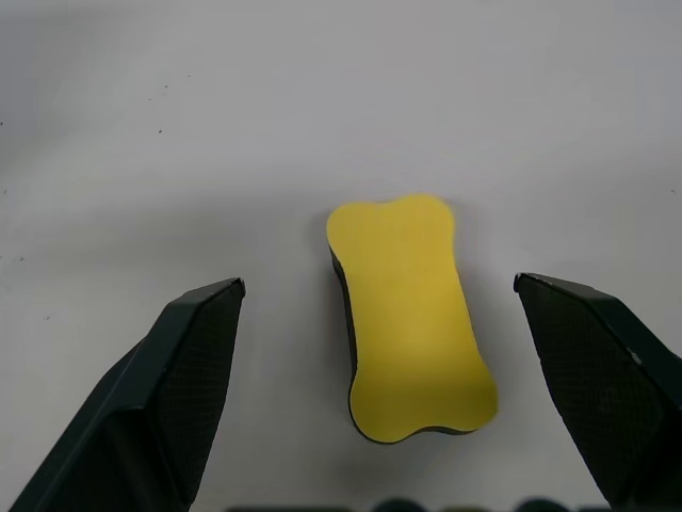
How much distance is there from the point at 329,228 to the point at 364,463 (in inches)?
2.45

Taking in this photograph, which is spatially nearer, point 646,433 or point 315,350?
point 646,433

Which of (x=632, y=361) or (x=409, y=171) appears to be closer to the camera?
(x=632, y=361)

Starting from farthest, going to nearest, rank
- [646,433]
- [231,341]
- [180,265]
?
[180,265]
[231,341]
[646,433]

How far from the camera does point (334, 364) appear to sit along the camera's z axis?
118 mm

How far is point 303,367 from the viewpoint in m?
0.116

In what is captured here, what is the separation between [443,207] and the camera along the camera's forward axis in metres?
0.122

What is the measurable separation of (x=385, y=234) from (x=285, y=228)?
0.116 feet

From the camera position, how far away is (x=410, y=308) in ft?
0.358

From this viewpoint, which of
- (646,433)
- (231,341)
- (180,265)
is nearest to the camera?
(646,433)

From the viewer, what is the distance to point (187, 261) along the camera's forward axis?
0.430 feet

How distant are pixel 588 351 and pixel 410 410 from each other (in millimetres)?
41

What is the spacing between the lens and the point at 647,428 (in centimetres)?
6.1

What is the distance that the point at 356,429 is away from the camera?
0.347ft

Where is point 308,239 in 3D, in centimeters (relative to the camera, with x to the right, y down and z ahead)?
(-0.9, -0.5, 13.6)

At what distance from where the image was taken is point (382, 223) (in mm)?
120

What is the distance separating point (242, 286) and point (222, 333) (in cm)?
1.5

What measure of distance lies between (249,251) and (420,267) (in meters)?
0.053

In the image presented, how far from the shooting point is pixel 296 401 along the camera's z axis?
11.1cm

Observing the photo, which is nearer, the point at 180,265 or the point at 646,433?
the point at 646,433

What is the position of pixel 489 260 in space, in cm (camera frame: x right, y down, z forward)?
(4.8, 0.2, 13.2)

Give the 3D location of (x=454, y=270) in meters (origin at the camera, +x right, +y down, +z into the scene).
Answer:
(0.032, 0.004, 0.114)

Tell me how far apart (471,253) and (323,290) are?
0.048 metres
